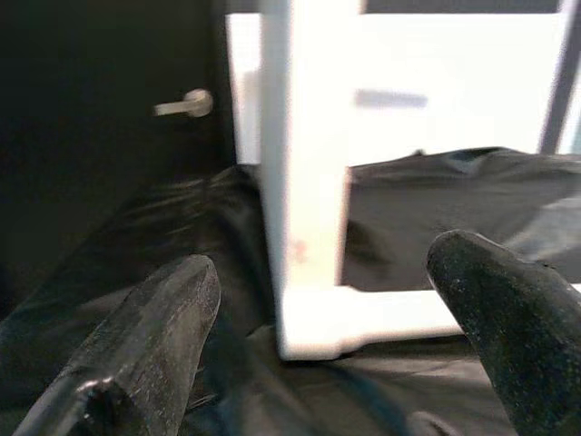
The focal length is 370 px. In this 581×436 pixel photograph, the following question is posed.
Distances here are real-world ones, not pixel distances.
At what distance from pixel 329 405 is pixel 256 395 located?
1.80 inches

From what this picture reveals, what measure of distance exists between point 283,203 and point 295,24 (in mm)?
105

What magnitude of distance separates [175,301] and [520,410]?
70mm

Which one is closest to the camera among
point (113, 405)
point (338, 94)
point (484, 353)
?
point (113, 405)

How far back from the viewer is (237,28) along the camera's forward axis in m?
0.780

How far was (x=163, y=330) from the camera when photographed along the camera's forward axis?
67 millimetres

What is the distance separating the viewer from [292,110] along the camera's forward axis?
0.213 meters

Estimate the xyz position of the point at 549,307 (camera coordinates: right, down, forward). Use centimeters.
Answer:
(4.4, 1.6, 6.4)

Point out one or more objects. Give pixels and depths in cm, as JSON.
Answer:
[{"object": "door handle", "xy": [185, 103], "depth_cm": 88.7}, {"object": "white post", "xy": [305, 182], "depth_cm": 23.2}]

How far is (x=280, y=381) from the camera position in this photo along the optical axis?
0.240 metres

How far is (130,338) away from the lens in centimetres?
6.3

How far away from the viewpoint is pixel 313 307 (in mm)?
256

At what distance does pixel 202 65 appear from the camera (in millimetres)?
870

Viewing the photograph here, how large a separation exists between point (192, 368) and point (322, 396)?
0.171m

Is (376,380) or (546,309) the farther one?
(376,380)

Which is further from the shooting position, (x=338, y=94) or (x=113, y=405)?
(x=338, y=94)

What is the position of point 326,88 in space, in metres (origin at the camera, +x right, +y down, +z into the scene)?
(0.017, -0.074, 0.212)

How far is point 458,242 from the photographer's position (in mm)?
94
